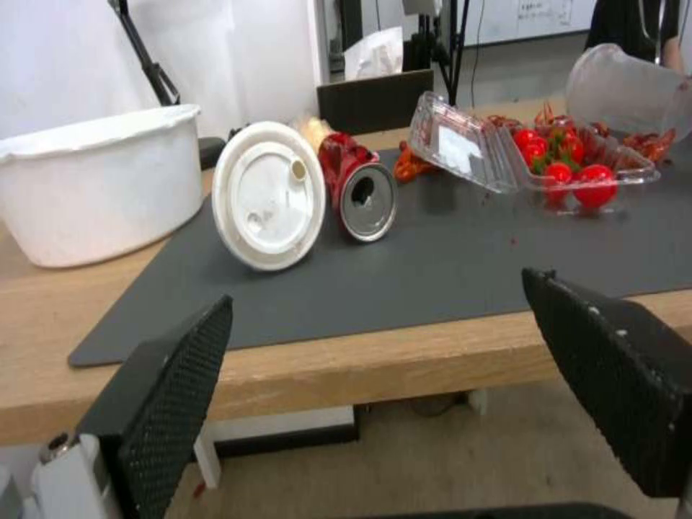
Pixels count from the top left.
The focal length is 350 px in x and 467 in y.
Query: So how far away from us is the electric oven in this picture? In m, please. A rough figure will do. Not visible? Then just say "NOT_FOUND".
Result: NOT_FOUND
Query: Seen from the camera, which is farther off, the spot at (535, 434) or the spot at (288, 272)?
Result: the spot at (535, 434)
Query: Give me the depth of the spot at (504, 339). In m, please. A rough figure will do.
Result: about 0.20 metres
Query: Where in the image can you see the can? Not visible? Then just say "NOT_FOUND".
Result: (365, 199)
